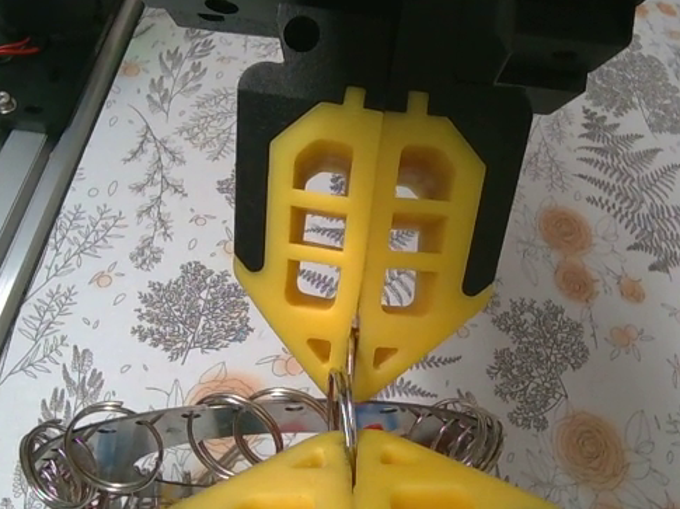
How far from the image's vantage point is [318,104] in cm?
9.5

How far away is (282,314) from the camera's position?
4.30 inches

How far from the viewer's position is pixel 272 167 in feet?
0.323

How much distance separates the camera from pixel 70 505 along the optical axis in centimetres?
16.0

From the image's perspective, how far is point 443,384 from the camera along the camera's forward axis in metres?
0.299

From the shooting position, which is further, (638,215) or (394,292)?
(638,215)

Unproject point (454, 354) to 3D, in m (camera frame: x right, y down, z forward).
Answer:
(0.065, 0.056, 0.310)

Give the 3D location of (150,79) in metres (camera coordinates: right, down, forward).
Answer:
(-0.134, -0.124, 0.386)

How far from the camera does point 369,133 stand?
0.315ft

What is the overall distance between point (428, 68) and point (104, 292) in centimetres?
25.4

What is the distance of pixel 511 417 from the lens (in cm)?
29.5

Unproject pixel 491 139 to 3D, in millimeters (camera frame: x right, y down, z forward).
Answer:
(27, -20, 96)

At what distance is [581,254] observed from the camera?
0.364m

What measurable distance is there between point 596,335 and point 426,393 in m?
0.119

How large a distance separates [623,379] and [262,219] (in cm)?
29.3

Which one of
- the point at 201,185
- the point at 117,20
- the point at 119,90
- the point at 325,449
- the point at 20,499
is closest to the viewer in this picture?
the point at 325,449

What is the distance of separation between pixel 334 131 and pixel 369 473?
56 millimetres

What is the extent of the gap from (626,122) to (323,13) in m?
0.433

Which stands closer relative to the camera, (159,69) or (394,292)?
(394,292)

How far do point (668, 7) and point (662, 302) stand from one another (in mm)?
379

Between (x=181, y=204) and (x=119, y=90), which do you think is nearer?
(x=181, y=204)

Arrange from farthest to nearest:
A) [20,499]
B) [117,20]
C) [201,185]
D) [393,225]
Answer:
1. [117,20]
2. [201,185]
3. [20,499]
4. [393,225]

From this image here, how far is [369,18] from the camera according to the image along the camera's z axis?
9.2cm
